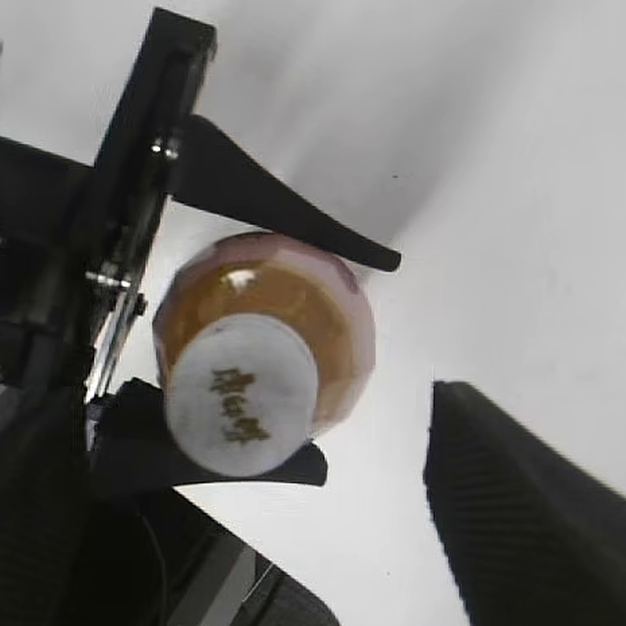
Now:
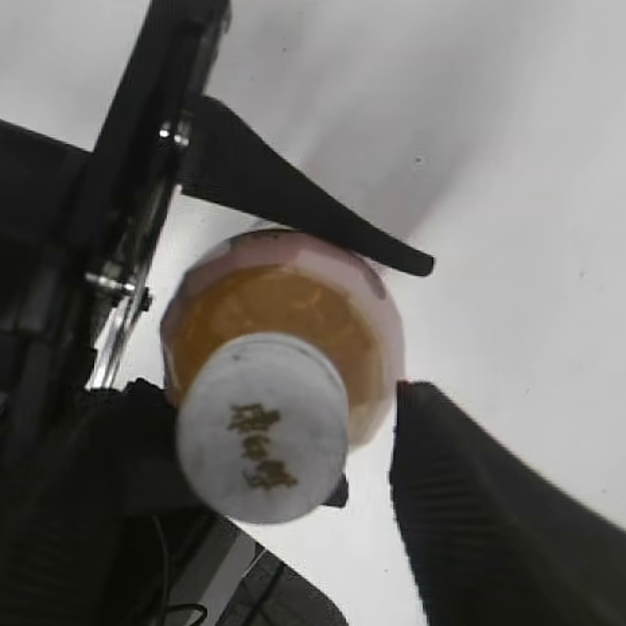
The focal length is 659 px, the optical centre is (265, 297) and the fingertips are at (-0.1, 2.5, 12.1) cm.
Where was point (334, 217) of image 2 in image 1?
[310, 220]
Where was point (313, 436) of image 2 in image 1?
[282, 395]
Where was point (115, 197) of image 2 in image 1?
[112, 207]
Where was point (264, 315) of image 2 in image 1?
[245, 301]
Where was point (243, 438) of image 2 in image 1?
[222, 398]
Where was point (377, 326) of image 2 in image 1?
[349, 315]
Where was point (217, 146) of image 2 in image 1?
[202, 157]
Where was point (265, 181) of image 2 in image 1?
[247, 188]
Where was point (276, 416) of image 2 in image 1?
[251, 378]
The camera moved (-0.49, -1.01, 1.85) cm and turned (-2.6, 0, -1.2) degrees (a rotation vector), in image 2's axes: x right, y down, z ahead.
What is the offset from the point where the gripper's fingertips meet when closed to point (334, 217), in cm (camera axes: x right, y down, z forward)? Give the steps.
Match in image 1: (310, 220)
Lens distortion: small
Corrected for the turn = (310, 220) rotated by (2.6, 0, 1.2) degrees = (312, 190)
Disparity in y = 190 - 217 = -27 px
Pixels from centre = 190 - 297 = -107 px
Depth = (focal length · move down - pixels from centre · move ahead) / disparity = (659 · (-1.01) - (-107) · 1.85) / (-27) = (-665.59 - (-197.95)) / (-27) = -467.64 / (-27) = 17.3 cm
Right of the camera = (x - centre x) · depth / focal length = (334 - 265) · 17.3 / 659 = 1.8 cm
Down from the camera = (y - centre y) · depth / focal length = (217 - 297) · 17.3 / 659 = -2.1 cm
From the fingertips = (right, down, depth) - fingertips = (1.8, -2.1, 17.3) - (-0.1, 2.5, 12.1) = (1.9, -4.6, 5.2) cm
Between the fingers? no
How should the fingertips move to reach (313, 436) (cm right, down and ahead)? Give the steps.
Match in image 1: (282, 395)
Lens distortion: small
Corrected for the turn = (282, 395) rotated by (2.6, 0, 1.2) degrees = (280, 365)
Disparity in y = 365 - 436 = -71 px
Pixels from centre = 365 - 297 = 68 px
Depth = (focal length · move down - pixels from centre · move ahead) / disparity = (659 · (-1.01) - 68 · 1.85) / (-71) = (-665.59 - 125.8) / (-71) = -791.39 / (-71) = 11.1 cm
Right of the camera = (x - centre x) · depth / focal length = (313 - 265) · 11.1 / 659 = 0.8 cm
Down from the camera = (y - centre y) · depth / focal length = (436 - 297) · 11.1 / 659 = 2.3 cm
From the fingertips = (right, down, depth) - fingertips = (0.8, 2.3, 11.1) - (-0.1, 2.5, 12.1) = (0.9, -0.2, -1.0) cm
Between the fingers? yes
